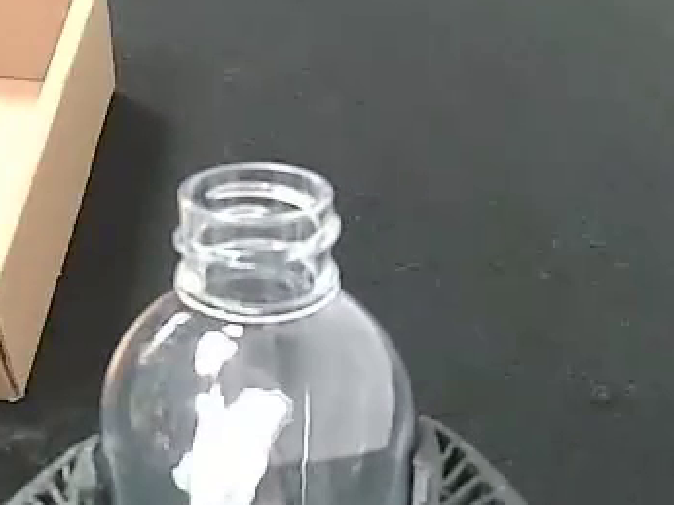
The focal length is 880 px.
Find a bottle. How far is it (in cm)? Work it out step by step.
Position in the image: (258, 420)
Edge pixels: (110, 474), (408, 474)
Size in pixels = 408 − 110 = 298 px
Actual size ≈ 3.8 cm
Depth = focal length × actual size ÷ size in pixels = 880 × 3.8 ÷ 298 = 11.2 cm
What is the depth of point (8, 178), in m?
0.313
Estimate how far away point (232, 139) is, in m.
0.322
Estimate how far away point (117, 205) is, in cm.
30.5
